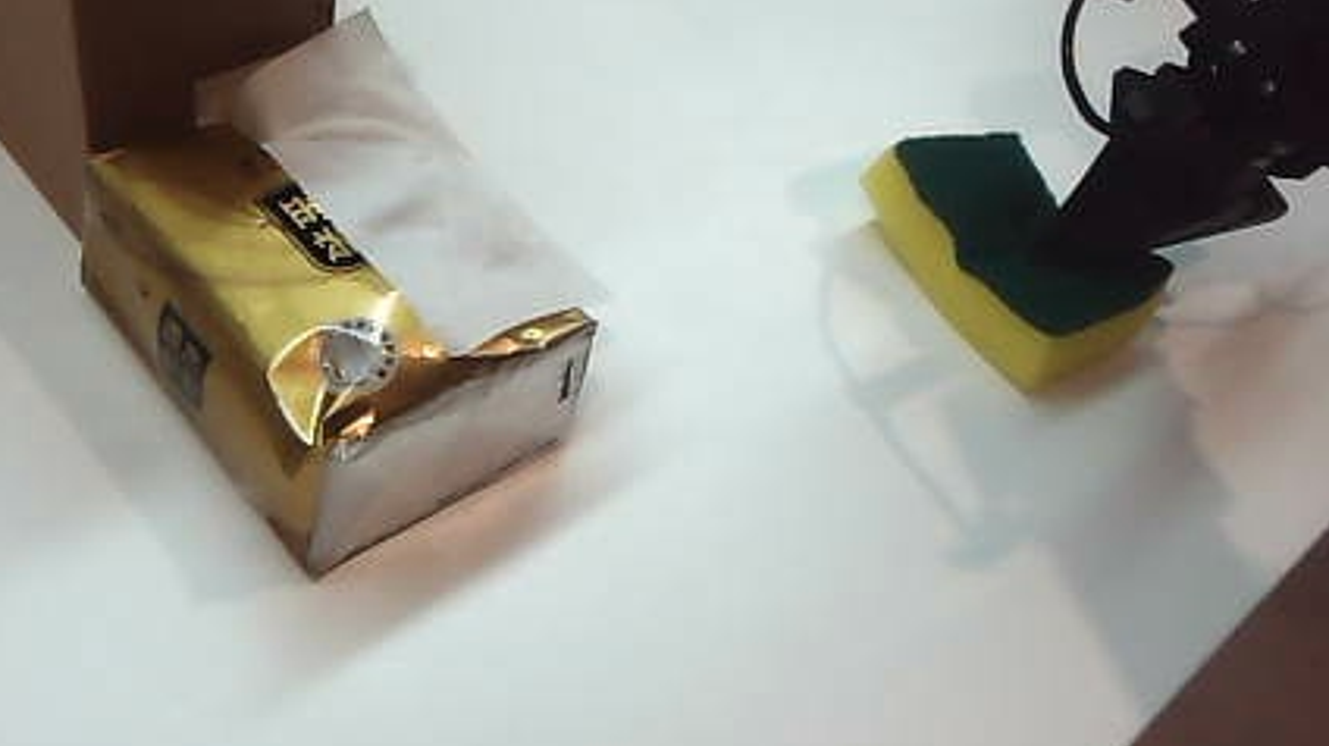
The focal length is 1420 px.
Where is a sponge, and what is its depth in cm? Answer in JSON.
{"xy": [966, 211], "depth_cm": 53.5}
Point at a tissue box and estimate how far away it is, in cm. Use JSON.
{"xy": [305, 368], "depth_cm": 38.6}
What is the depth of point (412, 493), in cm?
41.3
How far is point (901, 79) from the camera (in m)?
0.64
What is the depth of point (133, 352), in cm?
45.3
